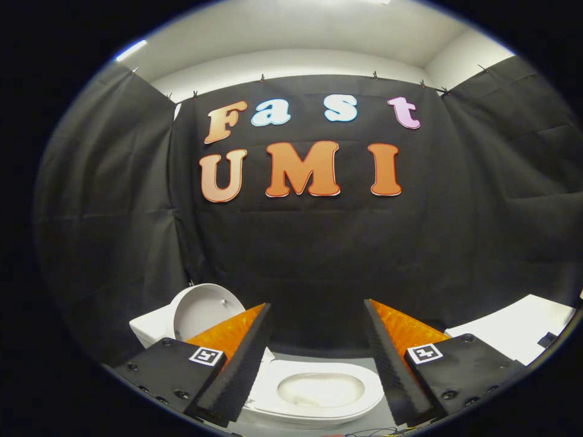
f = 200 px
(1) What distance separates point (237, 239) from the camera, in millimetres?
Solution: 1125 mm
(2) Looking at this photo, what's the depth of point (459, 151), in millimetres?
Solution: 841 mm
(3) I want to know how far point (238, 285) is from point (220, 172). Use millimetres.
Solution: 795 mm
